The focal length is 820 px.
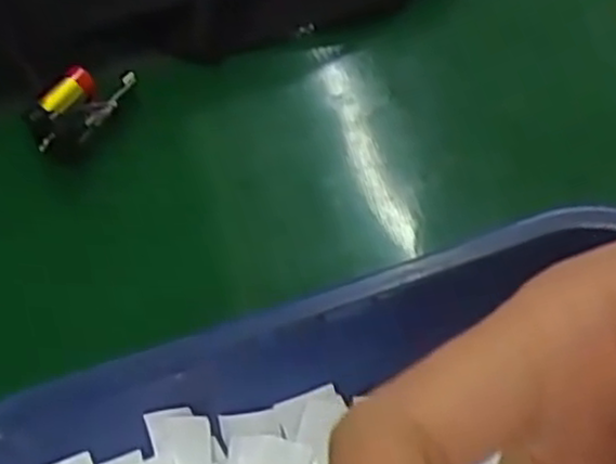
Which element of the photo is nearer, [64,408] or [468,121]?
[64,408]

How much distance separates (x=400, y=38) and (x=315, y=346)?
17.4cm

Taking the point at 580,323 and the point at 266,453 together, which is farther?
the point at 266,453

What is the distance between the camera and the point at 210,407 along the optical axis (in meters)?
0.266

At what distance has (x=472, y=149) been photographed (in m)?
0.339

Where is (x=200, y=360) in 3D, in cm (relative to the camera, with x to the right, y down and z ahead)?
(-3.4, 4.1, 26.3)

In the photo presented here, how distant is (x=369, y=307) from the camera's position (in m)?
0.262

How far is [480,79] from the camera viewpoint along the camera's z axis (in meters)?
0.353

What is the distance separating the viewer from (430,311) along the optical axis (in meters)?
0.263

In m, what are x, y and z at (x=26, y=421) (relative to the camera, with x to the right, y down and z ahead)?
(-0.090, 0.060, 0.264)

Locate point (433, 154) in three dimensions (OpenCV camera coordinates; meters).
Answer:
(0.052, -0.032, 0.337)

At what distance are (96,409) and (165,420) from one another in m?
0.022

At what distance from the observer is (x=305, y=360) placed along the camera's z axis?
264 millimetres

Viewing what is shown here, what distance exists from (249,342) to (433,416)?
0.141m

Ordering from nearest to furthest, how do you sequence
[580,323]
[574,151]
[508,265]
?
[580,323], [508,265], [574,151]

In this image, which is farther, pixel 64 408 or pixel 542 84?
pixel 542 84

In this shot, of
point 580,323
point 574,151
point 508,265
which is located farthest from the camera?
point 574,151

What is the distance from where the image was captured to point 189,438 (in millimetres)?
265

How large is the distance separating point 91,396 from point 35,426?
2.0cm

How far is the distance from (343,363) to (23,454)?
106 mm

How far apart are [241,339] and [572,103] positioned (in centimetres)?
17.5

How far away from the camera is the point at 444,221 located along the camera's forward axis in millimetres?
330

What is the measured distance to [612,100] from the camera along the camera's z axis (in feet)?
1.109
